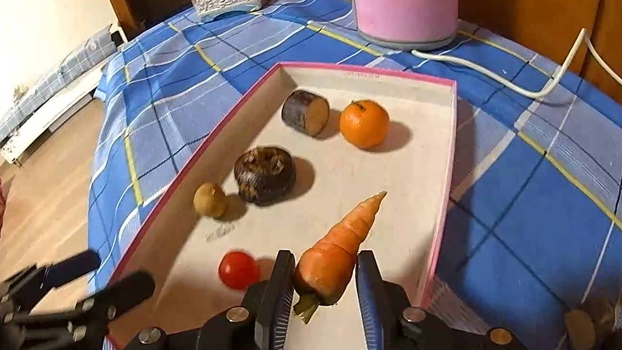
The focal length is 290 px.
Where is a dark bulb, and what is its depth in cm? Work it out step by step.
Location: (265, 175)
Edges: (234, 180), (296, 171)
Apparent span = √((296 - 234)² + (180 - 171)²) = 63 px
Physical span ≈ 4.6 cm
Distance = focal length × physical span / apparent span = 290 × 4.6 / 63 = 21.2 cm
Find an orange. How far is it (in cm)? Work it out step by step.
Location: (364, 123)
Edges: (341, 113), (387, 133)
Apparent span = √((387 - 341)² + (133 - 113)²) = 50 px
Physical span ≈ 3.9 cm
Distance = focal length × physical span / apparent span = 290 × 3.9 / 50 = 22.6 cm
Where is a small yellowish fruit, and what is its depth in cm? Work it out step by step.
Location: (211, 199)
Edges: (211, 182), (211, 218)
Apparent span = 218 - 182 = 36 px
Physical span ≈ 2.6 cm
Distance = focal length × physical span / apparent span = 290 × 2.6 / 36 = 20.9 cm
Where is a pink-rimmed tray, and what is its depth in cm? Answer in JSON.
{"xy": [445, 182], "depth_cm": 17.2}
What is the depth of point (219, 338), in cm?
6.6
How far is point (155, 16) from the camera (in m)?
3.129
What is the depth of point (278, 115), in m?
0.281
